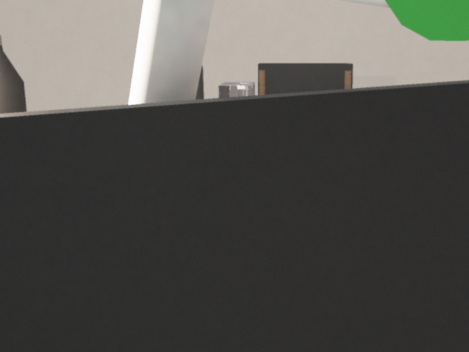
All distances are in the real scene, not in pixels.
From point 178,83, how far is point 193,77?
0.017 meters

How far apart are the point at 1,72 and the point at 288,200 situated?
0.652 meters

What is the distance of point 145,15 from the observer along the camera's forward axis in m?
0.630

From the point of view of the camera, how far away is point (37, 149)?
0.562 meters

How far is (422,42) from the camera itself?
4.187m

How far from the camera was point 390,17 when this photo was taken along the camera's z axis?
419.5 cm

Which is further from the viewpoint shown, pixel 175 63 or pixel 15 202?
pixel 175 63

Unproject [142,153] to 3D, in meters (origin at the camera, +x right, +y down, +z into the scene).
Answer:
(-0.080, -0.020, 0.594)

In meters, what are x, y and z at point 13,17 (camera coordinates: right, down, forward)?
(-1.554, -1.111, 4.786)

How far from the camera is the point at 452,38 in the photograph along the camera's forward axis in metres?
0.358

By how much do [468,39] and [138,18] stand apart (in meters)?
4.401

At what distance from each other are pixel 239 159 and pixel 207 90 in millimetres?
4003

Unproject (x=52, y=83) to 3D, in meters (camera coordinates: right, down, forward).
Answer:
(-1.296, -0.654, 4.842)

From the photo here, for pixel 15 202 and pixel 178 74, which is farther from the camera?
pixel 178 74

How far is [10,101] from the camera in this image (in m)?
1.113

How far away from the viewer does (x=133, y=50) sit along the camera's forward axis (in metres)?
4.639

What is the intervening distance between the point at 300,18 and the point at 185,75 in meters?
3.818

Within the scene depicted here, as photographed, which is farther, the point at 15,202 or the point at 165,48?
the point at 165,48

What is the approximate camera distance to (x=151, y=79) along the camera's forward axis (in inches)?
25.28

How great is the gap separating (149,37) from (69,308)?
256 millimetres

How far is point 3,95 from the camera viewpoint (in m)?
1.104
